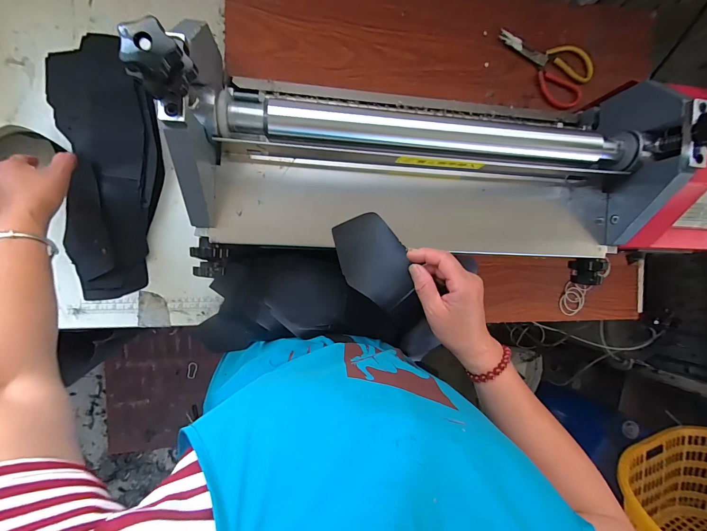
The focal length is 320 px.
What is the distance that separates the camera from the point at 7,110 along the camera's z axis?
1.606ft

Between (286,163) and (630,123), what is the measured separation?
43.3 centimetres

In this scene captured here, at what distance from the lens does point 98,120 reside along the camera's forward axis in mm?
484

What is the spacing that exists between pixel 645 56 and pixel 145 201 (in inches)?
37.80

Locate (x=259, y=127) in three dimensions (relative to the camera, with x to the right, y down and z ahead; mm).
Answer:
(-98, -144, 335)

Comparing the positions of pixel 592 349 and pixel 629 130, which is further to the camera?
pixel 592 349

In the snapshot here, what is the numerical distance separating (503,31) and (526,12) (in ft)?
0.296

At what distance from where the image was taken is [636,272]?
0.653 meters

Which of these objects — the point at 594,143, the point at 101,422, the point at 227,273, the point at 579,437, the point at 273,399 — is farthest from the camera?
the point at 101,422

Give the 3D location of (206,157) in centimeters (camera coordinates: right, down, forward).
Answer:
(-15.1, -11.0, 33.0)

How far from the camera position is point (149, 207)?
20.02 inches

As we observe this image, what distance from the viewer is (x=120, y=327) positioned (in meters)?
0.525

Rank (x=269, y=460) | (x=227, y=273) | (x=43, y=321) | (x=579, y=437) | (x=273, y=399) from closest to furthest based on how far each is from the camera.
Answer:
(x=269, y=460)
(x=273, y=399)
(x=43, y=321)
(x=227, y=273)
(x=579, y=437)

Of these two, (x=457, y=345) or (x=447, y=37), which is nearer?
(x=457, y=345)

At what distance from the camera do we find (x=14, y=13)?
487 millimetres

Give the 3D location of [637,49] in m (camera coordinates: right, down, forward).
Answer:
(0.555, -0.422, 0.629)

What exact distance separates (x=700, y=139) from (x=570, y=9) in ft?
1.569

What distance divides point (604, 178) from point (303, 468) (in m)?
0.488

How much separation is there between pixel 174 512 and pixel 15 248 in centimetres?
33.4

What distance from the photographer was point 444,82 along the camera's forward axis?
596 millimetres

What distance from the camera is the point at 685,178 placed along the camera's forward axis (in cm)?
34.7

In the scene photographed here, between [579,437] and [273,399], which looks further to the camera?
[579,437]

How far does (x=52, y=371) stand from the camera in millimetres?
291
